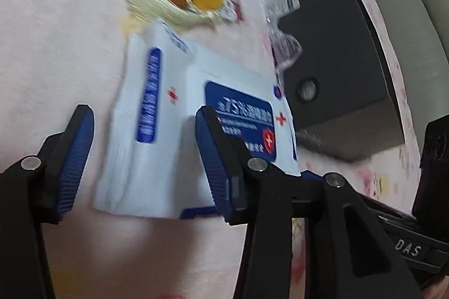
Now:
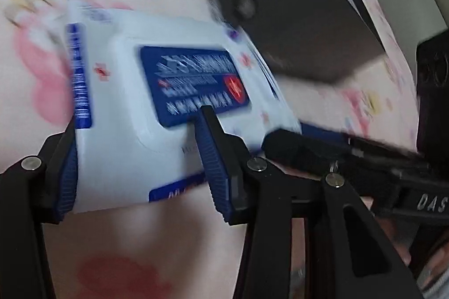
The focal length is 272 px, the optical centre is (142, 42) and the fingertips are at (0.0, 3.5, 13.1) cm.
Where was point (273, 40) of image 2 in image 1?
[319, 123]
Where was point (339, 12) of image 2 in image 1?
[374, 96]
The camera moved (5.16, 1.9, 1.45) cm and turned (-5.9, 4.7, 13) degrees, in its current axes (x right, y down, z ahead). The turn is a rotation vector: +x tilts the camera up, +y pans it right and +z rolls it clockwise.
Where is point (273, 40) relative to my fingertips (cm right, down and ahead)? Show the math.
Match in image 1: (319, 123)
Lens distortion: too large to triangulate
Depth by eye ≈ 19.8 cm
Right of the camera ≈ 10.4 cm
Down from the camera ≈ -0.1 cm
From the fingertips = (right, down, depth) - fingertips = (10.4, -0.1, 19.8) - (0.0, 3.5, 13.1) = (10.4, -3.6, 6.7) cm
Between the fingers? no
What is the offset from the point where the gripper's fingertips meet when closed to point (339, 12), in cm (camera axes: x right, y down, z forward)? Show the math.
Match in image 1: (374, 96)
Lens distortion: too large to triangulate
Depth by eye ≈ 16.8 cm
Right of the camera ≈ 15.2 cm
Down from the camera ≈ -2.3 cm
From the fingertips = (right, down, depth) - fingertips = (15.2, -2.3, 16.8) - (0.0, 3.5, 13.1) = (15.2, -5.8, 3.7) cm
Between the fingers? no
